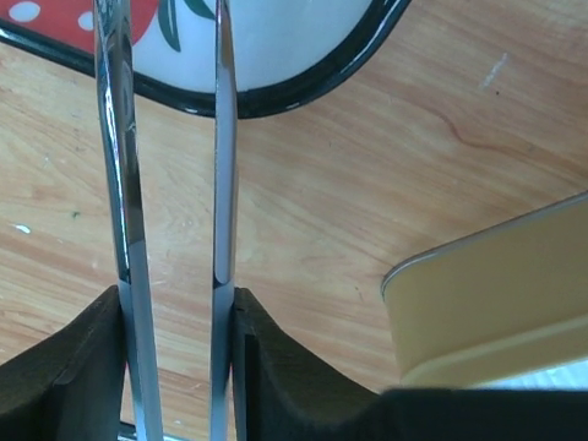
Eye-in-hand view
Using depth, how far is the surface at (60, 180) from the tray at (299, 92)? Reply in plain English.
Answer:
Straight-line distance, the surface at (60, 180) to the tray at (299, 92): 3.8 inches.
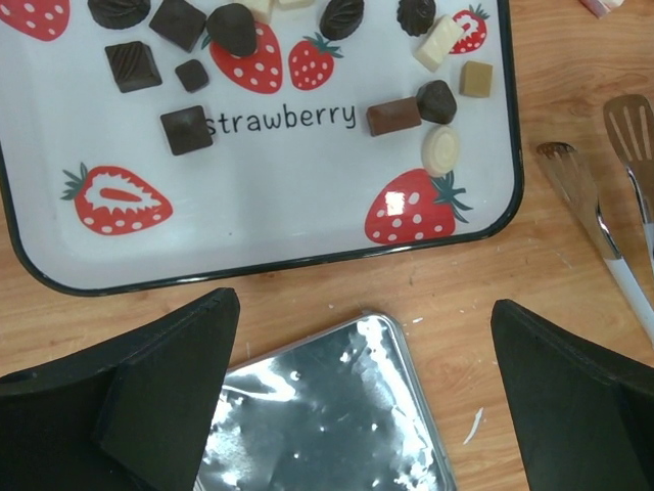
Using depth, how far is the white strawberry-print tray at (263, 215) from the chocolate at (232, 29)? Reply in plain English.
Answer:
Straight-line distance, the white strawberry-print tray at (263, 215) to the chocolate at (232, 29): 4.9 inches.
